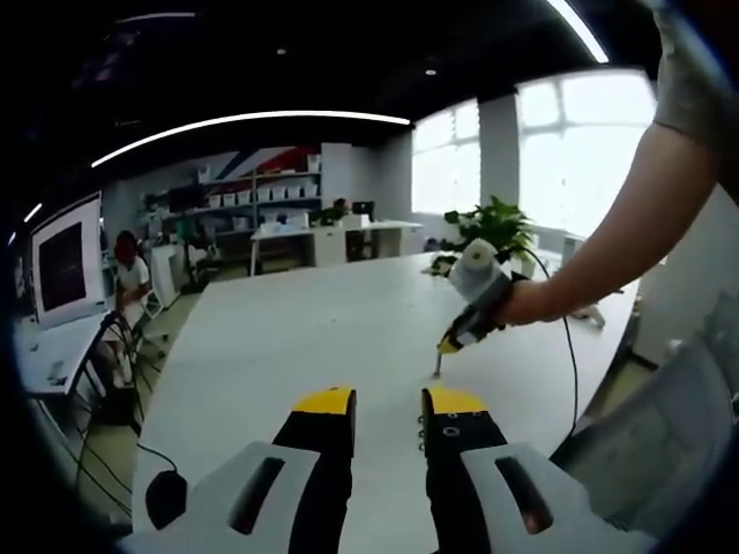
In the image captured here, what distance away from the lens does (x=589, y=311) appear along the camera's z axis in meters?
0.606

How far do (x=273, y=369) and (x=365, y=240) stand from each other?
160.99 inches

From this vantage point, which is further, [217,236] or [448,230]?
[217,236]

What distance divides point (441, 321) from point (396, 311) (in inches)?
5.43

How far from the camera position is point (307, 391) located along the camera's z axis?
1.282ft

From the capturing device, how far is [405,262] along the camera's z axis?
50.71 inches

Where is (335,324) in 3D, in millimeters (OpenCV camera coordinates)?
(-133, 111, 634)

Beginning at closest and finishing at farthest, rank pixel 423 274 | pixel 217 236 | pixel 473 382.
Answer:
pixel 473 382, pixel 423 274, pixel 217 236

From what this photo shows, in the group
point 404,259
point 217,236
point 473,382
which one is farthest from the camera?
point 217,236

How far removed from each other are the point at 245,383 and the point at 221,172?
5.988 metres

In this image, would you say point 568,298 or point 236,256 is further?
point 236,256

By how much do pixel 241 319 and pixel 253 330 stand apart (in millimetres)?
100

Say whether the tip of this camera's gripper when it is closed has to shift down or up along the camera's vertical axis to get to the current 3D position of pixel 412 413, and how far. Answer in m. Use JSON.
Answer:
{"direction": "down", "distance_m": 0.158}

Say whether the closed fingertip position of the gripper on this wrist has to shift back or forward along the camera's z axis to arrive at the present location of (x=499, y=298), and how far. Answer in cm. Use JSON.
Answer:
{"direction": "forward", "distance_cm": 17.2}

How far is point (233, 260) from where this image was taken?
4.396 m

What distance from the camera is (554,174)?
194.3cm

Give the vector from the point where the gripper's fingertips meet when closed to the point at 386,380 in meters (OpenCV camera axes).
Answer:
(0.004, 0.130, 0.306)

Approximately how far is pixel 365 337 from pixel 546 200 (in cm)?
257.4

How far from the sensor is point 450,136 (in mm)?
3347

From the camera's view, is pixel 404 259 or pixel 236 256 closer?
pixel 404 259

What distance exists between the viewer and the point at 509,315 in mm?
291

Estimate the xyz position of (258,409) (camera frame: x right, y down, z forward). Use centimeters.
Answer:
(-21.5, 21.3, 33.3)

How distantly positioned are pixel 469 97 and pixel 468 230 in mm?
3147

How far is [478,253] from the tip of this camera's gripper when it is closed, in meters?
0.216

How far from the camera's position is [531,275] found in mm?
1011

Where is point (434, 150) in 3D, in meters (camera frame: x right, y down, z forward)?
(0.855, -2.298, 3.761)

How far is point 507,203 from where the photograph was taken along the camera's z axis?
261.5cm
